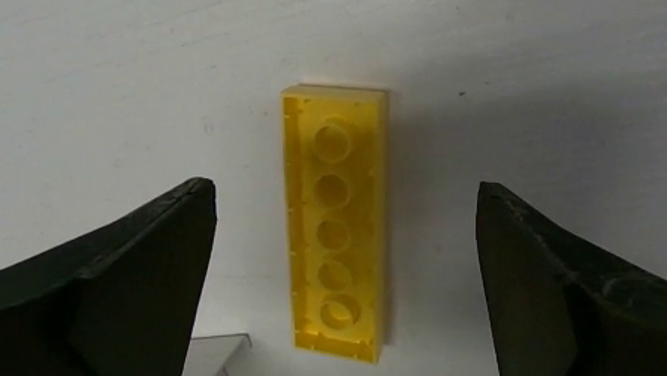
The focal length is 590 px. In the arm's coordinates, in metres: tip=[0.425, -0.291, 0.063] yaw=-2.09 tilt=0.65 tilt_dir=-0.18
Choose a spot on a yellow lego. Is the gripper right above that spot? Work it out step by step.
Yellow lego: at (334, 126)
Where the gripper would land: (375, 151)
Error right in the picture: about -0.013 m
Error up in the picture: about 0.008 m
Picture right, in the arm's axes = (cos(yaw), sin(yaw)) = (cos(-2.09), sin(-2.09)) = (-0.496, -0.868)
Picture up, in the arm's axes = (-sin(yaw), cos(yaw)) = (0.868, -0.496)
Move = error right * picture right + error up * picture up = -0.013 * (-0.496, -0.868) + 0.008 * (0.868, -0.496) = (0.013, 0.007) m
Goal = tip + move = (0.425, -0.291) + (0.013, 0.007) = (0.438, -0.284) m
Distance to move = sqrt(0.013^2 + 0.007^2) = 0.015 m
Lined up (within 0.02 m)? 0.015 < 0.02, so yes
